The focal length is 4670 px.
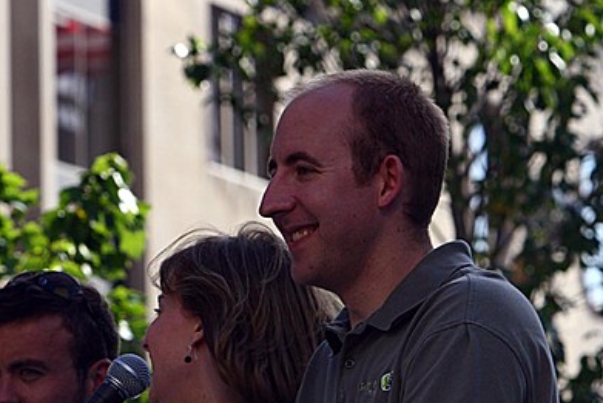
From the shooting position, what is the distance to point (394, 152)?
8026 millimetres

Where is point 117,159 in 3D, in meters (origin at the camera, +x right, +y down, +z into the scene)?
(-0.76, -0.17, 19.39)

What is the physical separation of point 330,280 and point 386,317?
20 centimetres

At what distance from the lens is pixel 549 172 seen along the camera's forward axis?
23741 millimetres

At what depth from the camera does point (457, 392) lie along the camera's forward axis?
744 centimetres

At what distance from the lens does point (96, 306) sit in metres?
11.6

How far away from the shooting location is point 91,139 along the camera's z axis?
41884 millimetres

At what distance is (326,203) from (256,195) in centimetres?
3755

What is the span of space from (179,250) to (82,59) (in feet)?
104

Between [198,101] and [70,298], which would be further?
[198,101]

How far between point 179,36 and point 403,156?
35482 mm

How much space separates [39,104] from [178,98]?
314 centimetres

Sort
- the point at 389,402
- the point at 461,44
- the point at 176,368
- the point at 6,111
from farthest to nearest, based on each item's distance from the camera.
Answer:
the point at 6,111 → the point at 461,44 → the point at 176,368 → the point at 389,402

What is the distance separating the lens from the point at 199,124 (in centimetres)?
4342

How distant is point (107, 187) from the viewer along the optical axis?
19142 millimetres

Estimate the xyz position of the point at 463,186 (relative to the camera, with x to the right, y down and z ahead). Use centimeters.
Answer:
(86, -8, 2474)

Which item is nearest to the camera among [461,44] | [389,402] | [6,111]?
[389,402]

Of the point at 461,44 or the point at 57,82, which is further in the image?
the point at 57,82

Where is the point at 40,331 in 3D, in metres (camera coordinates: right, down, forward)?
(-0.63, 0.32, 11.36)

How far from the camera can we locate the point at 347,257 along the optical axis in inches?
316

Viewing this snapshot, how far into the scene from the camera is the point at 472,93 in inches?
936

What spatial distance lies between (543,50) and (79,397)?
12.3 meters
